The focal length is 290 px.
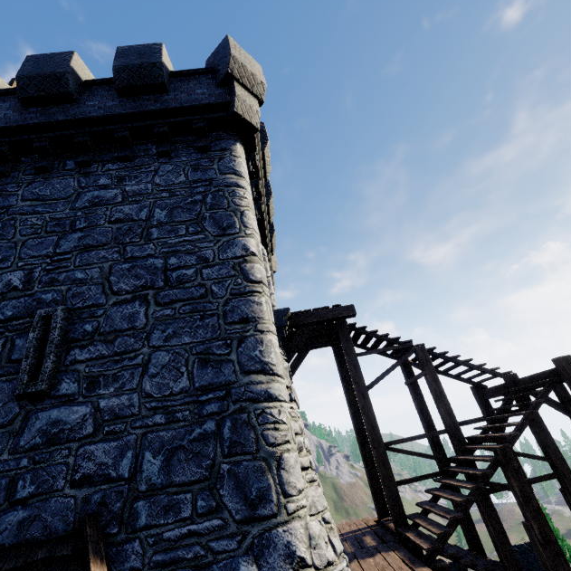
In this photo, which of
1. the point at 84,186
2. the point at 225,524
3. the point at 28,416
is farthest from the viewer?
the point at 84,186

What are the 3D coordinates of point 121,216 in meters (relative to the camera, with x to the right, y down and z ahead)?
(-3.72, -1.56, 6.59)

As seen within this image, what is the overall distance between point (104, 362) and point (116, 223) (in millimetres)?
3192

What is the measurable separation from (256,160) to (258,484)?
321 inches

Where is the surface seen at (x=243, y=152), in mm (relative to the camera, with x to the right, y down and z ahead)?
(-1181, -3769, 8202)

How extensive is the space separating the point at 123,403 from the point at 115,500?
128 centimetres

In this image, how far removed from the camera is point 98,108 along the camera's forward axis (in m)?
7.87

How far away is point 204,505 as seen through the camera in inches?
157

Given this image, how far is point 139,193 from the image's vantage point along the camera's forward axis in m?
6.95

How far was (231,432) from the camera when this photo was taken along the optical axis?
442 centimetres

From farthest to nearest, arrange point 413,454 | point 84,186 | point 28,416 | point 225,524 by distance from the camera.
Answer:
point 413,454
point 84,186
point 28,416
point 225,524

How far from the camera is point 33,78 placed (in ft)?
25.5

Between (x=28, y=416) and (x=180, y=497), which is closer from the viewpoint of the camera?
(x=180, y=497)

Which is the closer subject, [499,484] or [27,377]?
[27,377]

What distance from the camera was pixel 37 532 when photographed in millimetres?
3872

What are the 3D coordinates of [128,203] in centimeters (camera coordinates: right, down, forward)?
(-367, -193, 679)

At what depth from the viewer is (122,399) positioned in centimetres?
467

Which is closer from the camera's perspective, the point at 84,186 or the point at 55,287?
the point at 55,287

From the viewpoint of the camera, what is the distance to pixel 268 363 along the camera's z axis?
4988 millimetres

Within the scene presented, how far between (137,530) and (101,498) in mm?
690

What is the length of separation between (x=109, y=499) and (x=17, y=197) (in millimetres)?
7035

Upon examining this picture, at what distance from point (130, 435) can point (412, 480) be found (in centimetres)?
731

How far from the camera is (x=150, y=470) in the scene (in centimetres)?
420
